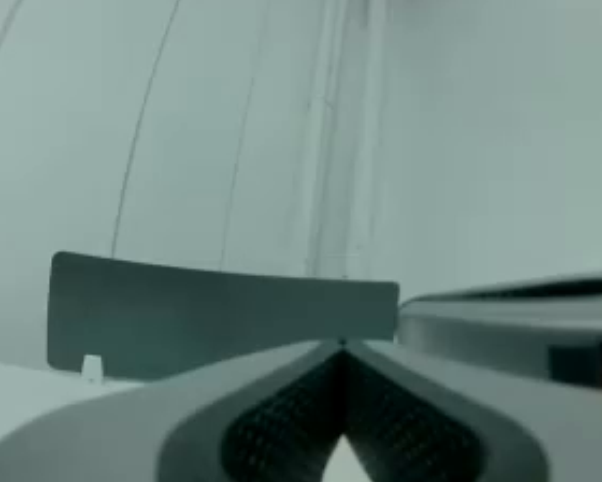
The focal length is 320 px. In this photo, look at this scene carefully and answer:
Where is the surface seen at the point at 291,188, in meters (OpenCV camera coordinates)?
(-0.031, -0.163, 1.001)

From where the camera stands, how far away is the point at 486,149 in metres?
0.780

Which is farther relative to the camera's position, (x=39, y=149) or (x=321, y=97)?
(x=321, y=97)

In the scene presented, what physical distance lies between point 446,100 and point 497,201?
0.384 m

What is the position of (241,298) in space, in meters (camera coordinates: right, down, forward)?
(-0.122, 0.120, 0.680)

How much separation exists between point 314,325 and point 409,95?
833 mm

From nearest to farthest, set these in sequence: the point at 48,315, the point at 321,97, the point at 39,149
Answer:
1. the point at 48,315
2. the point at 39,149
3. the point at 321,97

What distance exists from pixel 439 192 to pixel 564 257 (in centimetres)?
39.5

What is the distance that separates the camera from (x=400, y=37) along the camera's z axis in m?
1.076

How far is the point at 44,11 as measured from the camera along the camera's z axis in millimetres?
648

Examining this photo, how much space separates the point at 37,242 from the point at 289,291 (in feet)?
2.110

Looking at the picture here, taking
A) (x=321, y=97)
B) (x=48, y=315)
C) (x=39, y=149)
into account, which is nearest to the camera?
(x=48, y=315)

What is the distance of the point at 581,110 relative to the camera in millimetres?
566

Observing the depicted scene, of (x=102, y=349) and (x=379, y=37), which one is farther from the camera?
(x=379, y=37)

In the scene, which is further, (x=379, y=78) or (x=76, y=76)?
(x=379, y=78)

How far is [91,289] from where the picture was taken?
22.20 inches

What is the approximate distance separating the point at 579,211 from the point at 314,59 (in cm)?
93.4

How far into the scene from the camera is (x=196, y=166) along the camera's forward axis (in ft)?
2.880

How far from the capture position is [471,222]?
0.804m

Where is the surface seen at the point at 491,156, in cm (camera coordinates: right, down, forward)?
(51.6, -21.7, 77.0)

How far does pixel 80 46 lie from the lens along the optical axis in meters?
0.709

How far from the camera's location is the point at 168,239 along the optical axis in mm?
858

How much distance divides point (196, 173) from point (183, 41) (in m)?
0.406
